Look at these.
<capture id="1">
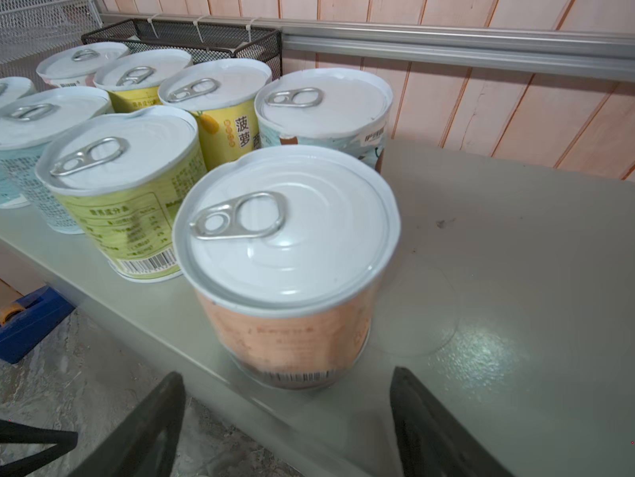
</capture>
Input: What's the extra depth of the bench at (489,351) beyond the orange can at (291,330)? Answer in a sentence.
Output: The extra depth of the bench at (489,351) over the orange can at (291,330) is 53 millimeters.
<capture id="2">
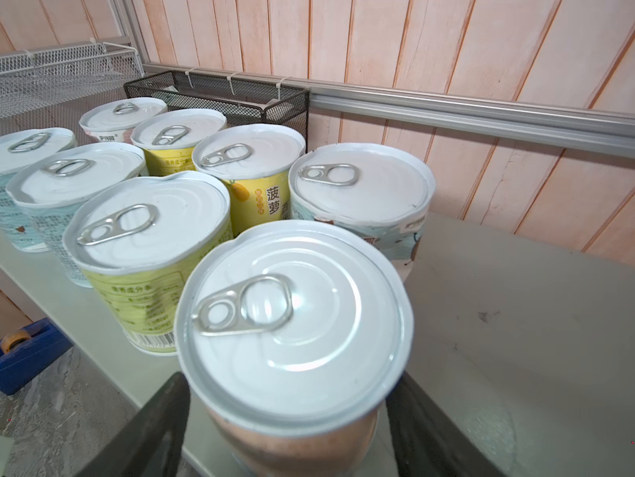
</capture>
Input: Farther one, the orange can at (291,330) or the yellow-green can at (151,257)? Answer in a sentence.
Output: Of the orange can at (291,330) and the yellow-green can at (151,257), the one farther from the camera is the yellow-green can.
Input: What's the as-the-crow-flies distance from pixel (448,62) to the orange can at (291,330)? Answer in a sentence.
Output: The segment joining pixel (448,62) and the orange can at (291,330) has a length of 399 millimeters.
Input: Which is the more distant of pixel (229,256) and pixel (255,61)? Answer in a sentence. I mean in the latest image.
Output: Given pixel (229,256) and pixel (255,61), the farther one from the lens is pixel (255,61).
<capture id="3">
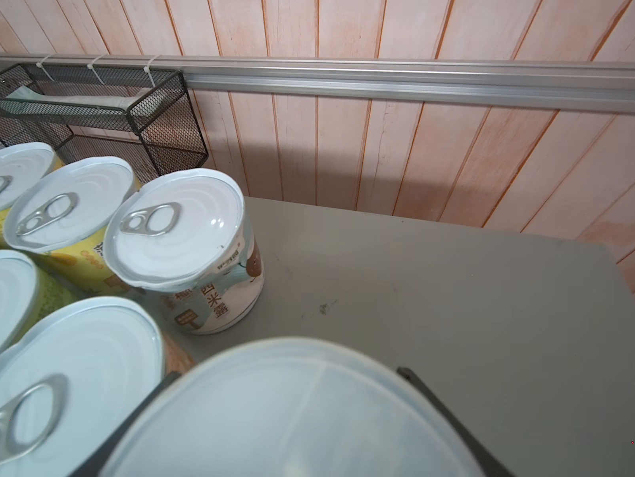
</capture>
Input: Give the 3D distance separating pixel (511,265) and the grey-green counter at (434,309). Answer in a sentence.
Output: Between pixel (511,265) and the grey-green counter at (434,309), the distance is 62 millimeters.
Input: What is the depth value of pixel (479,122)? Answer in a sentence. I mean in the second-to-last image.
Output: Seen from the camera, pixel (479,122) lies at a depth of 343 millimeters.
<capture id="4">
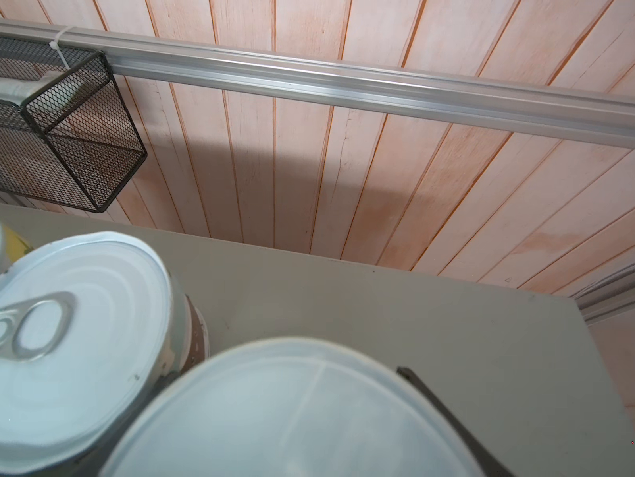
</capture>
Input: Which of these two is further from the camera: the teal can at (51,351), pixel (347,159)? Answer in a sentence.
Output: Of the pair the teal can at (51,351) and pixel (347,159), the one farther out is pixel (347,159).
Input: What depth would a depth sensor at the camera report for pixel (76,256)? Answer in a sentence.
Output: The distance from the camera to pixel (76,256) comes out to 96 millimeters.
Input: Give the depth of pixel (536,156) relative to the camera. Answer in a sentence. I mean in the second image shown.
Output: The distance from the camera to pixel (536,156) comes out to 369 millimeters.
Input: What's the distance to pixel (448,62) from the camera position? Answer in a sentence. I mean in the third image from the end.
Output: Pixel (448,62) has a depth from the camera of 356 millimeters.
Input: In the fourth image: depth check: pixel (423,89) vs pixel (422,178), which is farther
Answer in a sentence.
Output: Seen from the camera, of pixel (423,89) and pixel (422,178) the further one is pixel (422,178).
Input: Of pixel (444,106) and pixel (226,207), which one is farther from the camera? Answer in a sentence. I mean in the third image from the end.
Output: Out of pixel (226,207) and pixel (444,106), the one further from the camera is pixel (444,106).
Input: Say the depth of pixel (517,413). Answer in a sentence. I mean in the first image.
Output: The camera sees pixel (517,413) at a depth of 112 millimeters.
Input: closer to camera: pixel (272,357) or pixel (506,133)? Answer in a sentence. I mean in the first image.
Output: Looking at pixel (272,357) and pixel (506,133), what sits nearer the lens is pixel (272,357).
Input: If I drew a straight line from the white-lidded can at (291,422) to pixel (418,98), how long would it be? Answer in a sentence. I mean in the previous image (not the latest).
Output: The real-world distance between the white-lidded can at (291,422) and pixel (418,98) is approximately 340 millimeters.
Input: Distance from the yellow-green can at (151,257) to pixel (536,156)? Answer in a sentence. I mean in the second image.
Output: The distance of pixel (536,156) from the yellow-green can at (151,257) is about 442 millimeters.
